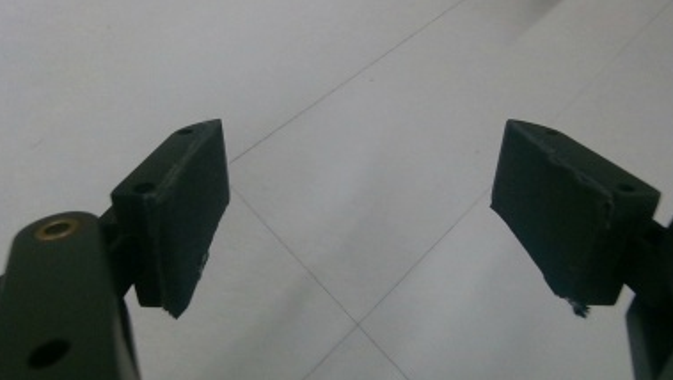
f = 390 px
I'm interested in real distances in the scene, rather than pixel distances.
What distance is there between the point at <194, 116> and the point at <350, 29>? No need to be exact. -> I get 4 inches.
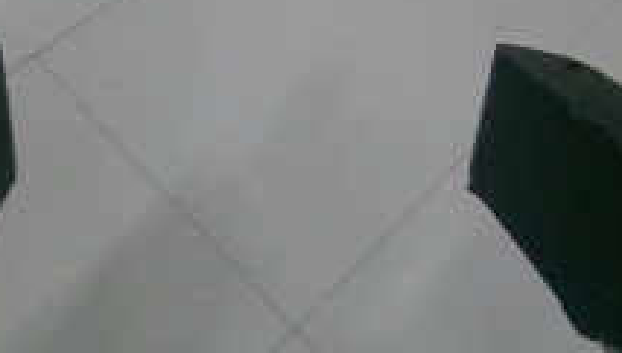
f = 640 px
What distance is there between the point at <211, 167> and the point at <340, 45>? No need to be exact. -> I get 2 inches.
